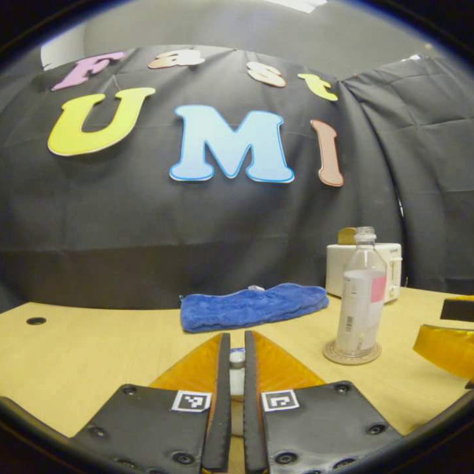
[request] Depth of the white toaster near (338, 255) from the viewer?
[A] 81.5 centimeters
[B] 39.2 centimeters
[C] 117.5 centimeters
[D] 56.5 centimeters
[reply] [D]
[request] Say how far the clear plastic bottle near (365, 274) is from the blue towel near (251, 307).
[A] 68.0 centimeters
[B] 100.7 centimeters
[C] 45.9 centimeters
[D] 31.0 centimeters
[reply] [D]
